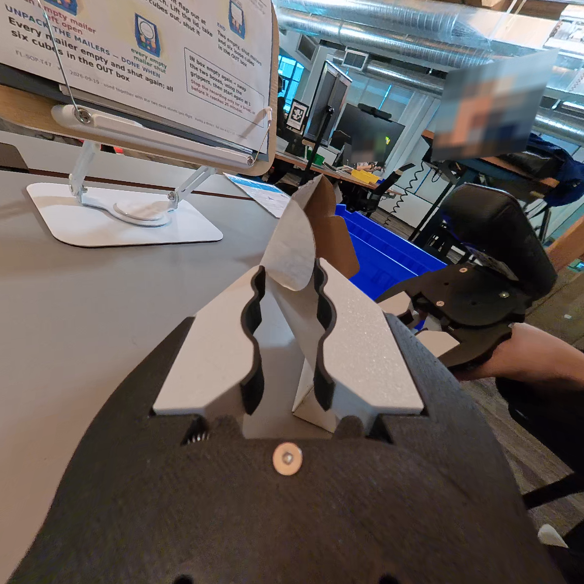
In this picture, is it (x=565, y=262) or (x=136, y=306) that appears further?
(x=565, y=262)

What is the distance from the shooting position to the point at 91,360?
0.633ft

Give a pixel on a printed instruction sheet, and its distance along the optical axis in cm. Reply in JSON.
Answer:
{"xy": [142, 47], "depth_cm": 23.3}

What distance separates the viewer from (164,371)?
7.3 centimetres

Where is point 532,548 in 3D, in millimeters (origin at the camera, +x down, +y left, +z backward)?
(44, -42, -42)

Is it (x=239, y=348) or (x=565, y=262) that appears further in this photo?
(x=565, y=262)

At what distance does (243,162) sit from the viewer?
339 millimetres

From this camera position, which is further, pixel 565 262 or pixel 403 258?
pixel 565 262

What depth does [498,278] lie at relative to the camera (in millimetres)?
199

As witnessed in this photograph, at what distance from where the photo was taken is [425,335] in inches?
7.85

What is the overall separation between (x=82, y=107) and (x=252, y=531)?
0.304 metres

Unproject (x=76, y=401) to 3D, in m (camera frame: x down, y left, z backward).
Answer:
(0.075, 0.148, -0.168)

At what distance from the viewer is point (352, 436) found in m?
0.057

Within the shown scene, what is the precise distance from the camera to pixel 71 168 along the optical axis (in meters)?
0.422

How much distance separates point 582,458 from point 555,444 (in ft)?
0.061

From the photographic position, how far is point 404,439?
0.188 ft
